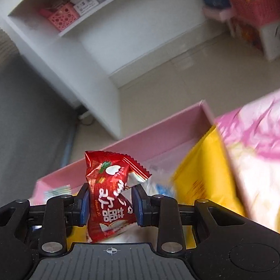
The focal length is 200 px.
**Question:** What's the distance from my viewpoint to the small red candy wrapper @ 109,198? Use centimeters. A rough figure will do.
**Answer:** 12

**Question:** Are the camera and the spot at pixel 128,138 separated by more than 30 centimeters?
**Answer:** no

**Question:** What's the range from the camera to the spot at pixel 277,191? Use centimeters. A rough figure will do.
**Answer:** 15

**Question:** Farther one, the spot at pixel 56,53 or the spot at pixel 191,124?
**Answer:** spot at pixel 56,53

**Question:** camera to the spot at pixel 31,252 distance pls
Use centimeters. A rough figure will do.
**Answer:** 5

